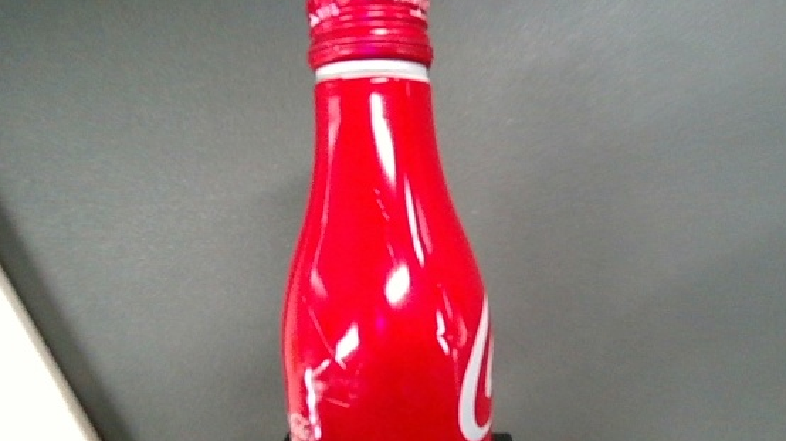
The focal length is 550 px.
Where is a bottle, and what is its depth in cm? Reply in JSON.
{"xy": [386, 339], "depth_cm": 10.8}
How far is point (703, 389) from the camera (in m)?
0.263
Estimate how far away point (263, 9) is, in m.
0.232
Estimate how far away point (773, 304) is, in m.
0.259
